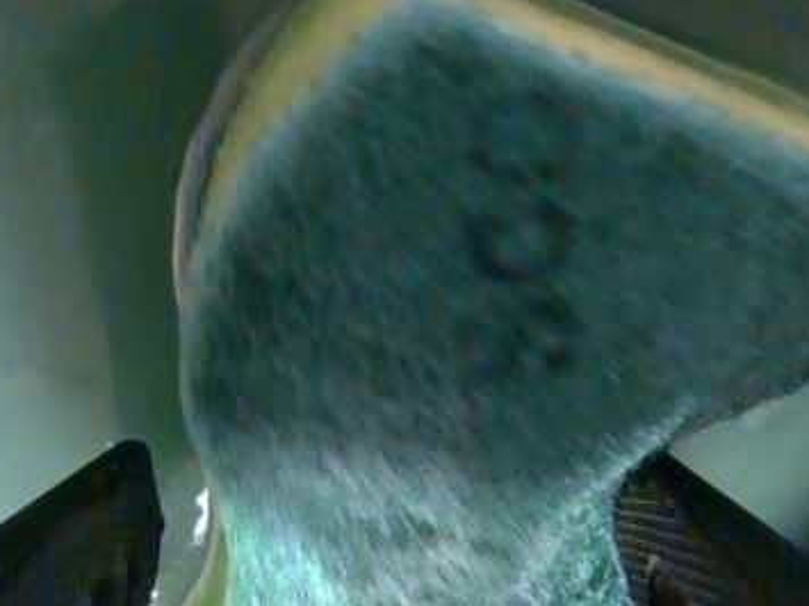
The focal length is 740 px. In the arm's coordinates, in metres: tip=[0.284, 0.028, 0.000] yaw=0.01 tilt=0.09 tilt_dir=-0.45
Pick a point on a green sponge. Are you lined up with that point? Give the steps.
Green sponge: pixel (548, 244)
Where the gripper would land: (381, 486)
Offset right in the picture ≈ 0.016 m
Offset up in the picture ≈ 0.039 m
Picture right, in the arm's axes = (cos(yaw), sin(yaw)) = (cos(0.01), sin(0.01)) = (1.000, 0.010)
Picture up, in the arm's axes = (-sin(yaw), cos(yaw)) = (-0.010, 1.000)
Move = offset right × picture right + offset up × picture up = 0.016 × (1.000, 0.010) + 0.039 × (-0.010, 1.000) = (0.016, 0.039) m
Goal = tip + move = (0.284, 0.028) + (0.016, 0.039) = (0.300, 0.067) m
Distance to move = √(0.016² + 0.039²) = 0.042 m
Lined up (within 0.02 m)? 0.042 ≥ 0.02, so no
